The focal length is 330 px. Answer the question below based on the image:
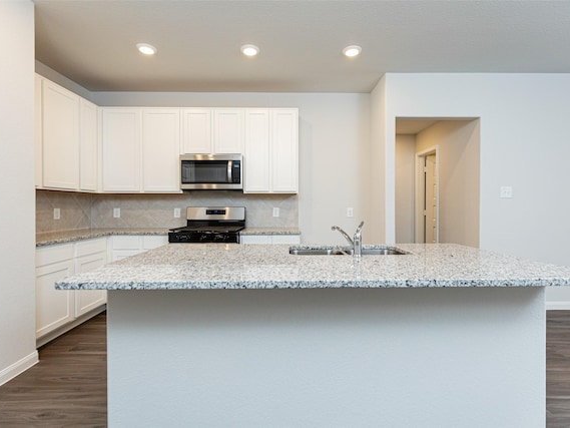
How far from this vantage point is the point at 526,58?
315cm

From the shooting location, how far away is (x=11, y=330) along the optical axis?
7.28ft

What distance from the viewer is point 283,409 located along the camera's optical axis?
151cm

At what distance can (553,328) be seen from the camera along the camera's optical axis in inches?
121

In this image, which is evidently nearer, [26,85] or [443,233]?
[26,85]

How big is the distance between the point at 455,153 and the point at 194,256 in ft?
12.1

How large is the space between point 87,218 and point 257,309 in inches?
136

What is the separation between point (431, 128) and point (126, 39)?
425cm

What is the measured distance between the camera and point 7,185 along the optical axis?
2.17 m

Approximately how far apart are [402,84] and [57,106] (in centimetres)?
335

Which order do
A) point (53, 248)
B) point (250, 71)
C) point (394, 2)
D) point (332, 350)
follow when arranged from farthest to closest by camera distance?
point (250, 71) → point (53, 248) → point (394, 2) → point (332, 350)

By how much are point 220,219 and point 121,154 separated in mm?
1317

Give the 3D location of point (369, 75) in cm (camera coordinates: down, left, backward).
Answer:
(-149, -91, -356)

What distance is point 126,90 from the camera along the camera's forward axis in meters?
4.08

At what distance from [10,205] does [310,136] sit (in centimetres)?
305

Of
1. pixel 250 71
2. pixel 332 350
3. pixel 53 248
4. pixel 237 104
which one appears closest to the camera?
pixel 332 350

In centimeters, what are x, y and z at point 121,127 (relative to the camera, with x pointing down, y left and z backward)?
(-97, 184, -376)

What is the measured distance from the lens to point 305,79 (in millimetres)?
3679

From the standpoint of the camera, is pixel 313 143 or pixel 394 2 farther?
pixel 313 143

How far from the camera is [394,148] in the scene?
3556 mm

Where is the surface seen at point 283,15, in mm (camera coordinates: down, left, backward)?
(-1463, 7, -2448)

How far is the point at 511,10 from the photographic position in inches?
93.3

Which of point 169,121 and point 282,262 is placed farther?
point 169,121
